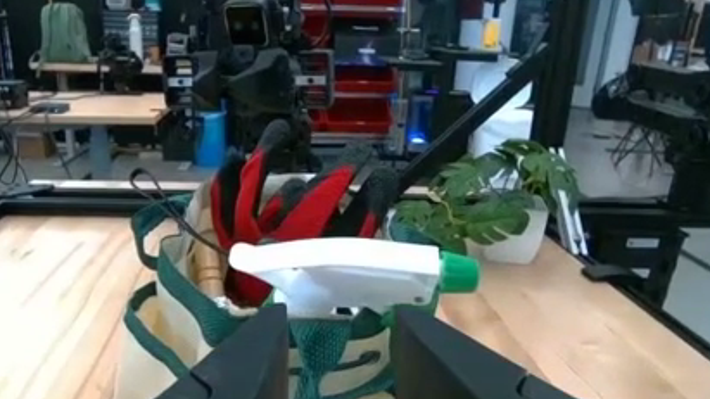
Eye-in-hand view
### Does the spray bottle at (337, 272) have a width larger than 2 inches?
[A] Yes
[B] No
B

### Where along the depth axis is the spray bottle at (337, 272), counting from the camera?
[A] 1.9 inches
[B] 8.2 inches
[C] 3.1 inches
[D] 5.0 inches
B

### How long is the spray bottle at (337, 272) please?
[A] 1.7 inches
[B] 3.2 inches
B

